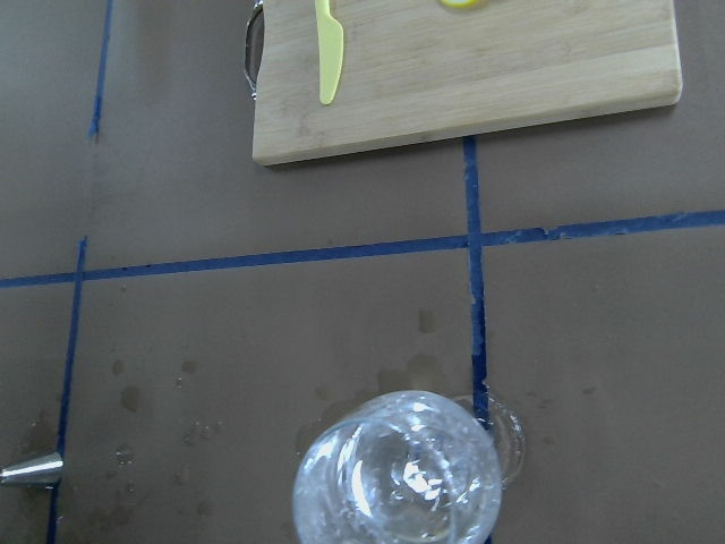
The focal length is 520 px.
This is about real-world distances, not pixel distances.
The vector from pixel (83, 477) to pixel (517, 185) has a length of 46.4 cm.
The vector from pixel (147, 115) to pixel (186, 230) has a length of 14.2 cm.
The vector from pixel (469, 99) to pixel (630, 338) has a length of 20.5 cm.
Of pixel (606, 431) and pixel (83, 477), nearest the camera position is pixel (606, 431).
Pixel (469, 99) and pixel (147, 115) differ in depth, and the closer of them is pixel (469, 99).
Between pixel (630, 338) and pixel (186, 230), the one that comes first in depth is pixel (630, 338).
